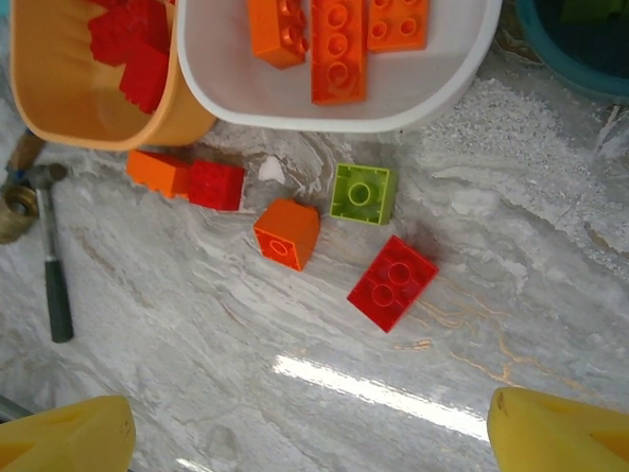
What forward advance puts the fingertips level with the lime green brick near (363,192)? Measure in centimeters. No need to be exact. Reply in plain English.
I'd say 17 centimeters.
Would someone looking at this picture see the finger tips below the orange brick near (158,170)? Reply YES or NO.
YES.
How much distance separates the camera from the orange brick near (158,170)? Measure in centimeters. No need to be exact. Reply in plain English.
That's 29 centimeters.
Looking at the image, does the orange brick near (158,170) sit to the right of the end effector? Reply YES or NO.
NO
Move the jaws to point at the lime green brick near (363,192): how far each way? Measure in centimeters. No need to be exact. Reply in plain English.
3 centimeters right and 0 centimeters up in the end effector's frame.
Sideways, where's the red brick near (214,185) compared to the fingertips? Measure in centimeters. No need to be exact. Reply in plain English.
For the red brick near (214,185): 6 centimeters left.
